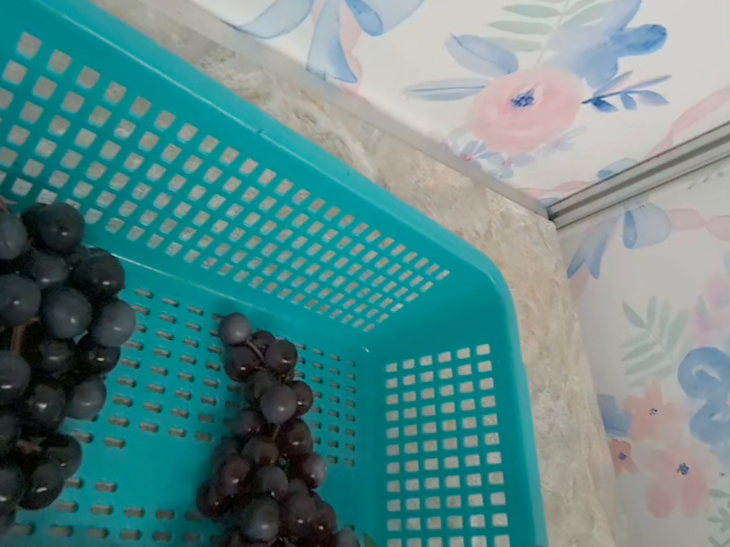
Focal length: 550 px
Which would the camera see as farther away: the point at 659,316 or the point at 549,67?
=> the point at 659,316
Find which of the point at 348,52 and the point at 169,100 lies farther from the camera.
=> the point at 348,52
How far does the camera sit from the point at 686,506?
=> 642 millimeters
Depth reading at the point at 538,131?
=> 621 millimeters
What's the camera depth reading for the point at 675,247?
=> 696 millimeters
